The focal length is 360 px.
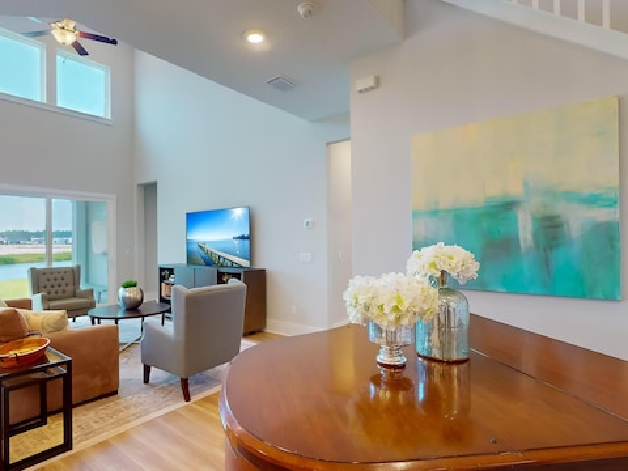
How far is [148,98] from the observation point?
677 centimetres

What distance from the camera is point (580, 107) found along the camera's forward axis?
2.20 meters

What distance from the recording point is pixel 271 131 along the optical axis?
4.93 meters

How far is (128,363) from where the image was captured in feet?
11.7

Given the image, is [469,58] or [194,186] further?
[194,186]

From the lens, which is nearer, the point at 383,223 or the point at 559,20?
the point at 559,20

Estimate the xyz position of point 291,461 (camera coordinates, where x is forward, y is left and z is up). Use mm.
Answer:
(723, 50, -452)

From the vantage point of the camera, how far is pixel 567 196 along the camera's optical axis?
7.31ft

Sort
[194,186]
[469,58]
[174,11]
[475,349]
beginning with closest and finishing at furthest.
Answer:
[475,349]
[174,11]
[469,58]
[194,186]

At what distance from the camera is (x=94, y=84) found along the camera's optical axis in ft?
21.6

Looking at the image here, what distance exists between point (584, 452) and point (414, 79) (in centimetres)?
258

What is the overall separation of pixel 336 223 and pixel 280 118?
1608 millimetres

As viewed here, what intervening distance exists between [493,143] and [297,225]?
268 cm

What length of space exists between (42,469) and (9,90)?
6.16 meters

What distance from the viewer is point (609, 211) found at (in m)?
2.12

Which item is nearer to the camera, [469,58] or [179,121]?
[469,58]

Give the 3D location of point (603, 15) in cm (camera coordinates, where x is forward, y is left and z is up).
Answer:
(212, -152, 117)

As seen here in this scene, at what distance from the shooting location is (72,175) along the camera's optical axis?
6125 mm

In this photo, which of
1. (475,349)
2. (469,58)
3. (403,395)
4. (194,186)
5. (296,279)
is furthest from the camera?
(194,186)

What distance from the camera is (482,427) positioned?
872 millimetres

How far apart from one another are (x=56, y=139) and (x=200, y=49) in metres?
4.95

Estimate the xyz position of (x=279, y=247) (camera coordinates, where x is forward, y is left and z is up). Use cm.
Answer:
(489, 50, -17)

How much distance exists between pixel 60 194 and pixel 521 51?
6.84 metres
